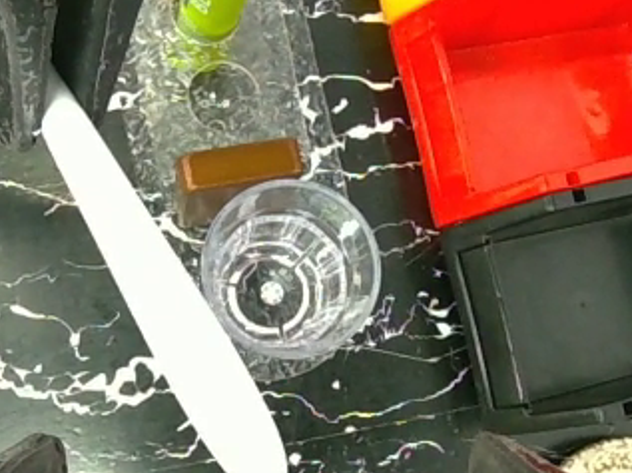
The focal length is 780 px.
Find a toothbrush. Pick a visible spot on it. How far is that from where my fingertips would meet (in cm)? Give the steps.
Where the fingertips would meet: at (269, 457), depth ≈ 14.9 cm
Toothbrush: at (220, 398), depth ≈ 15.3 cm
Forward = object depth - fingertip depth = 15.3 - 14.9 = 0.4 cm
Right of the fingertips ≈ -1.0 cm
Down from the fingertips ≈ -1.1 cm
Distance = √(forward² + right² + down²) = √(0.4² + (-1.0)² + (-1.1)²) = 1.5 cm
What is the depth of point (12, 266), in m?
0.433
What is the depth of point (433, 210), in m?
0.445
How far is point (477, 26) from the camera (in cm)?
45.2
